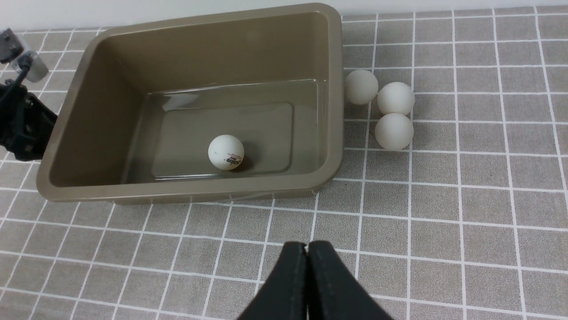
Q: Give me the range from the camera to the printed logo seen at (x=233, y=161). I need it in centimeters.
A: 45.0 centimetres
Q: point (x=241, y=23) vs the box wall seen at (x=333, y=89), which is further away
A: Point (x=241, y=23)
Q: Point (x=290, y=68) — depth? I need it in centimeters.
A: 49.9 centimetres
Q: How far is the box wall seen at (x=333, y=89) to the printed logo seen at (x=233, y=161)? I need it in centimeters.
A: 14.6 centimetres
Q: I'd like the distance from the camera to point (x=498, y=120). I need it in centimeters.
A: 44.1 centimetres
Q: I need to know which of point (x=254, y=156) and point (x=332, y=122) is farther from the camera.
A: Point (x=254, y=156)
Q: What depth would a depth sensor at the camera report for point (x=457, y=44)? I need it in centimeters.
A: 50.2 centimetres
Q: Measure how far point (x=241, y=23) and point (x=290, y=68) are from each other. I need it in centimeters.
A: 8.3 centimetres
